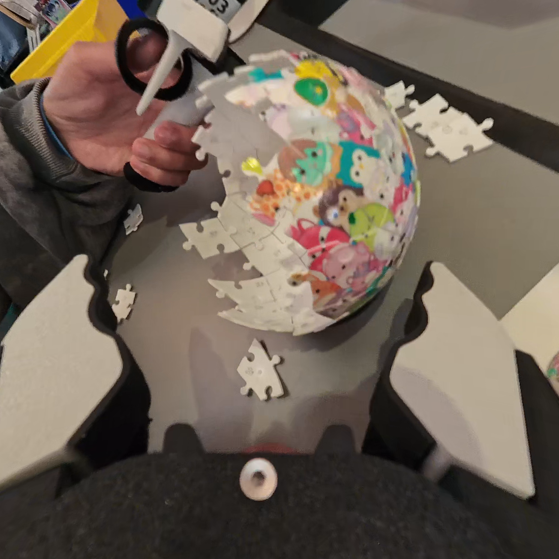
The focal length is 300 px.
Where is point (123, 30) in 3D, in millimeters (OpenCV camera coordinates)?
(-94, -150, 171)

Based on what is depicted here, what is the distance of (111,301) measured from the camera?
0.299m

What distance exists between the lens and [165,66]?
14.3 centimetres

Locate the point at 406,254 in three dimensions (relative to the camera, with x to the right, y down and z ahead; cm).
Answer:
(7.5, -1.6, 18.7)

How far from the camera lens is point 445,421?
0.213ft

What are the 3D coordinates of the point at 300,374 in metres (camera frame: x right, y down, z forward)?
(0.011, 0.057, 0.187)

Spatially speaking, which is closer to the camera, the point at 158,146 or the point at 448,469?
the point at 448,469

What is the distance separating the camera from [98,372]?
0.224ft

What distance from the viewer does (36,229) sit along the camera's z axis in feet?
0.861

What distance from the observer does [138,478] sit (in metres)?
0.049

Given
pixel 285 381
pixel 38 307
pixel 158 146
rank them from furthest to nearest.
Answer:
pixel 158 146, pixel 285 381, pixel 38 307

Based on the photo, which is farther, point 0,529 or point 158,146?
point 158,146

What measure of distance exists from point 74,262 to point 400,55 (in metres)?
0.291

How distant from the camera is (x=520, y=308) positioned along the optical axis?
0.153 meters

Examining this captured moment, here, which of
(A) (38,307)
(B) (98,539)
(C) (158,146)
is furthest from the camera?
(C) (158,146)

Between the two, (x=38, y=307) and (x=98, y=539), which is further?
(x=38, y=307)

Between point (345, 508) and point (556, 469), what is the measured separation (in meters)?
0.041

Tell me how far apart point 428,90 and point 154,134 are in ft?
0.679

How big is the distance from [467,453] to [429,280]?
63mm

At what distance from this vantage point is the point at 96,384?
6.6 centimetres

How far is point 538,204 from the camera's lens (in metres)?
0.166
